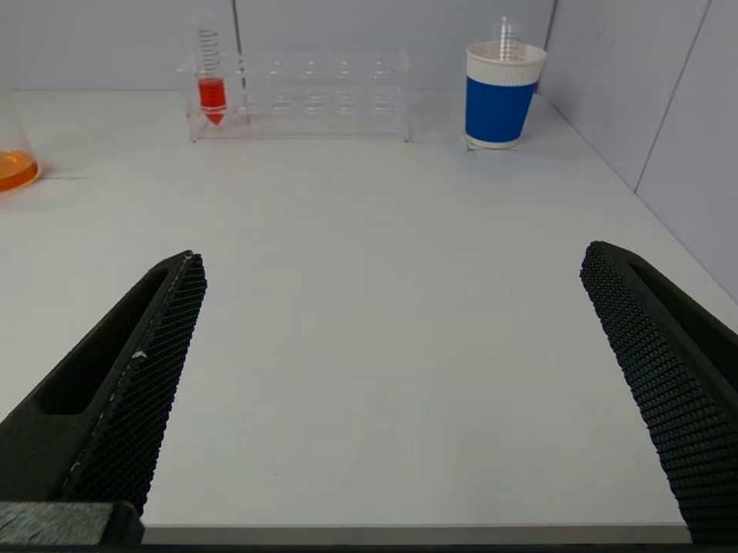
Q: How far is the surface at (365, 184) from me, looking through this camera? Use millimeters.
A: about 466 millimeters
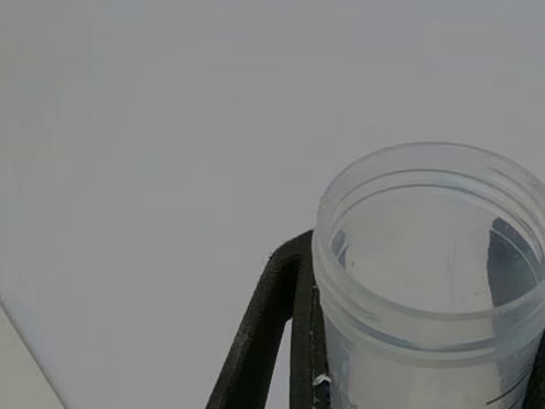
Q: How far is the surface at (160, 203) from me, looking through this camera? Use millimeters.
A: about 341 millimeters
